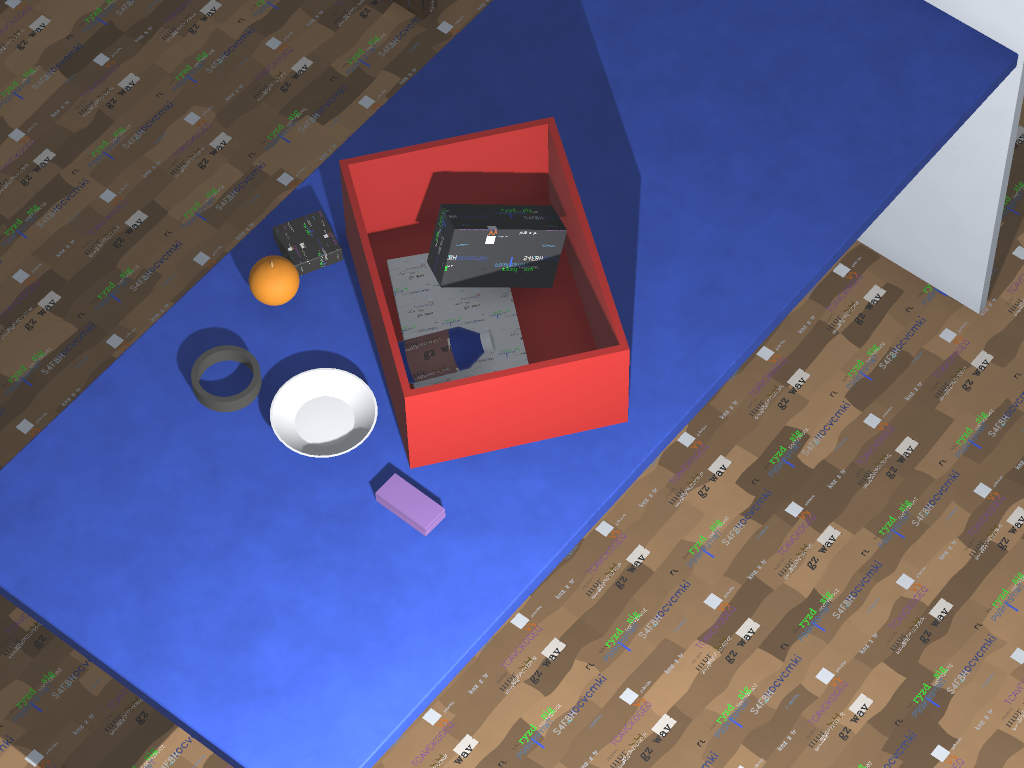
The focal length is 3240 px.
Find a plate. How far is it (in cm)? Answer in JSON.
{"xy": [323, 412], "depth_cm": 436.1}
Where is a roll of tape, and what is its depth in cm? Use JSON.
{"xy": [226, 356], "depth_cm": 440.8}
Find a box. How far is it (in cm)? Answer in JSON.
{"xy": [496, 246], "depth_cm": 437.6}
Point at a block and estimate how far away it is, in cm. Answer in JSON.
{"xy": [410, 504], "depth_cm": 425.8}
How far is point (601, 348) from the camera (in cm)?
437.4
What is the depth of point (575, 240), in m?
4.40
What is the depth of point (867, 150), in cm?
460.1
